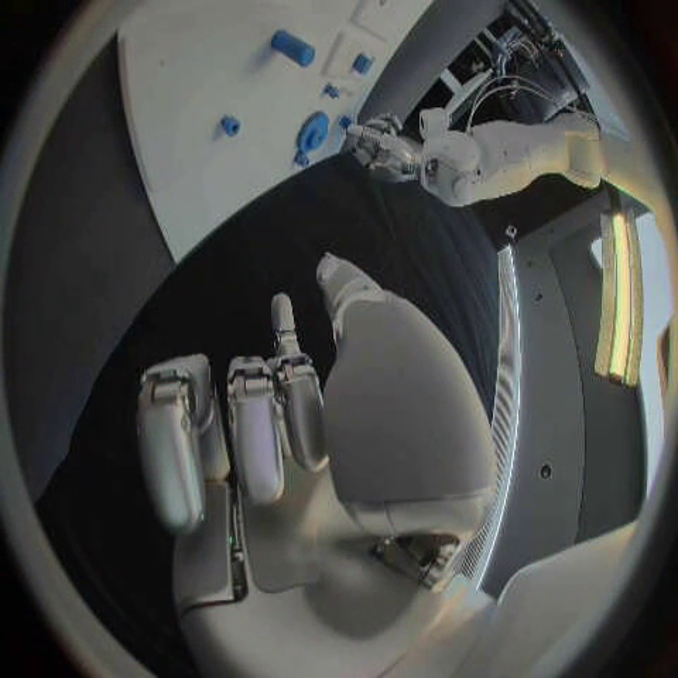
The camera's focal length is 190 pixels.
1. Please compute the straight-line distance between the spot at (263, 194) and the spot at (486, 286).
Options: 74.9 inches | 43.5 inches
74.9 inches
2. distance camera the spot at (195, 156)
Options: 1.0 inches | 4.5 inches | 1.6 inches | 2.7 inches
4.5 inches
3. depth of the spot at (205, 236)
Options: 5.8 inches | 8.5 inches
8.5 inches
